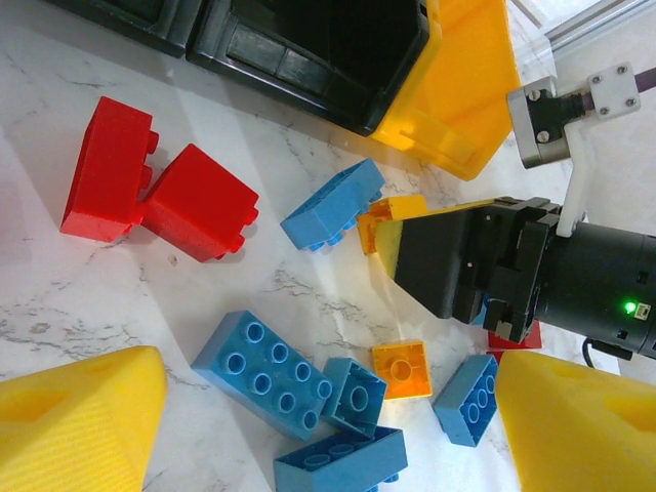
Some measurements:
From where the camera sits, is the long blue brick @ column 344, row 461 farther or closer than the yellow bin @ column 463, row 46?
closer
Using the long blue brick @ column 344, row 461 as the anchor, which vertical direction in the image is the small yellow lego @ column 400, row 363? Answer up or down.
up
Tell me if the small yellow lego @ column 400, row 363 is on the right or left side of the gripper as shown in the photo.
right
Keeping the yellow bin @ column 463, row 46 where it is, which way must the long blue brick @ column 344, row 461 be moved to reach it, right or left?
right
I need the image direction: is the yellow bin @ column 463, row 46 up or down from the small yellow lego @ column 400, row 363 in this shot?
up
